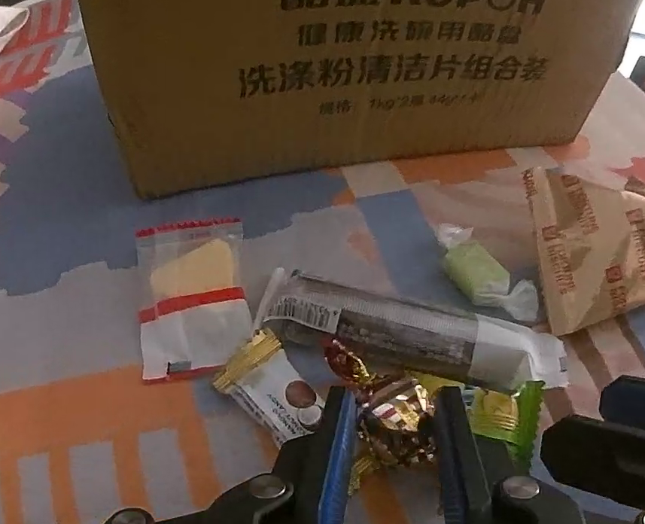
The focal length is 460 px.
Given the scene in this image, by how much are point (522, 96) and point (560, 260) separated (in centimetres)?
8.5

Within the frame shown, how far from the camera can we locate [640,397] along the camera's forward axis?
0.110 metres

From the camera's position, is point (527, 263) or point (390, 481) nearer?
point (390, 481)

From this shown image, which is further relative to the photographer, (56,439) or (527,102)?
(527,102)

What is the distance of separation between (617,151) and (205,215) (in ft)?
0.751

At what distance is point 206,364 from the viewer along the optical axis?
14.8 centimetres

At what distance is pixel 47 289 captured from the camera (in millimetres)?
168

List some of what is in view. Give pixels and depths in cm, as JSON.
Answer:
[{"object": "box", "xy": [364, 20], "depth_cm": 14.6}, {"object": "foil candy", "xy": [398, 427], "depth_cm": 12.0}]

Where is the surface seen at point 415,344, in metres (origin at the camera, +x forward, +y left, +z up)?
(0.139, -0.028, -0.025)

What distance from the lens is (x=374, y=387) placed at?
130 mm

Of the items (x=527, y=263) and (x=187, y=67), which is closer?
(x=187, y=67)

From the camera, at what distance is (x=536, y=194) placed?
0.166m

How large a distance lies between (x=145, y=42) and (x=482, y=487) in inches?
6.18

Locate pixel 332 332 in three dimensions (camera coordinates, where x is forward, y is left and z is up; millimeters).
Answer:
(143, -3, -22)

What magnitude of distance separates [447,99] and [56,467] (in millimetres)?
207

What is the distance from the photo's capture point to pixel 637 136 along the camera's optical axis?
240 millimetres

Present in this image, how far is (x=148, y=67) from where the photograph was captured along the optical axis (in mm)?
143

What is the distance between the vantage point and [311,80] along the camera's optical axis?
6.47 inches
